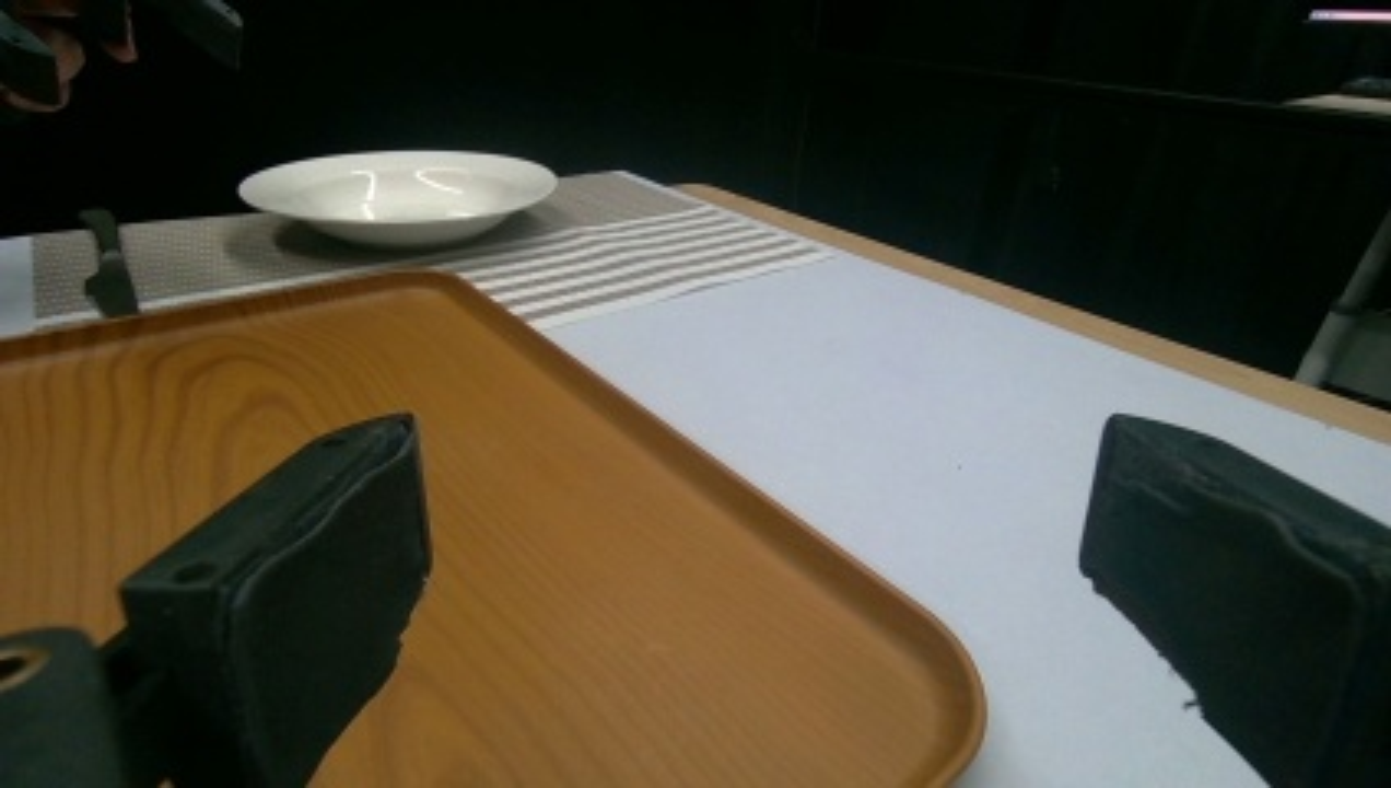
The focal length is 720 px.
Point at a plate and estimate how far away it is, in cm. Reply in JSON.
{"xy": [395, 195], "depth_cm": 55.5}
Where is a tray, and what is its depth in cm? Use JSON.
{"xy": [247, 408], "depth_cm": 29.5}
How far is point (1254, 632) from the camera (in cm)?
6.6
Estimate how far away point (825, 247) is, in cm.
54.9
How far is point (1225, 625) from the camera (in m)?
0.069
